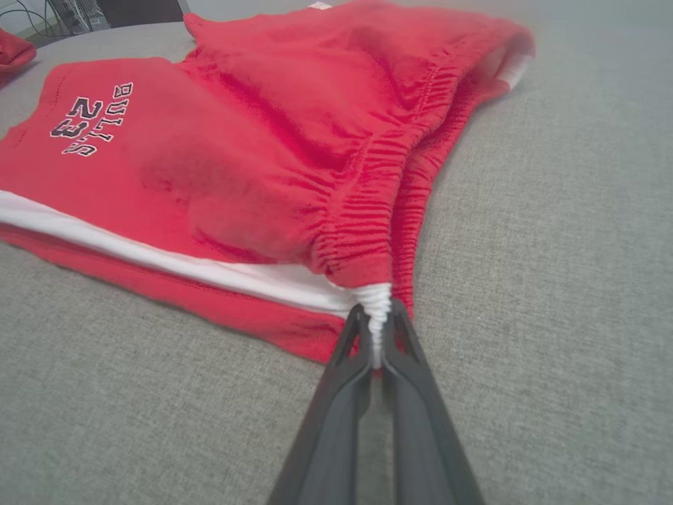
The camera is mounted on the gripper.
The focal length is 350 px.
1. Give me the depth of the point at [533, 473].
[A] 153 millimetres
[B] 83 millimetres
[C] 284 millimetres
[B] 83 millimetres
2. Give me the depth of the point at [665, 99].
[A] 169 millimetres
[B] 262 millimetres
[A] 169 millimetres
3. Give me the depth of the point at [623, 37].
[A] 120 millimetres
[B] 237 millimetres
[B] 237 millimetres
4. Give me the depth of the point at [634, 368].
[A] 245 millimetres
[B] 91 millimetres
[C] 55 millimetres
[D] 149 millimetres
[B] 91 millimetres
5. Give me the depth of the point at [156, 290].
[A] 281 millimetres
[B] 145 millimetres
[B] 145 millimetres
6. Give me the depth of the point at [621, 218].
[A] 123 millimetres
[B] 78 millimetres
[A] 123 millimetres
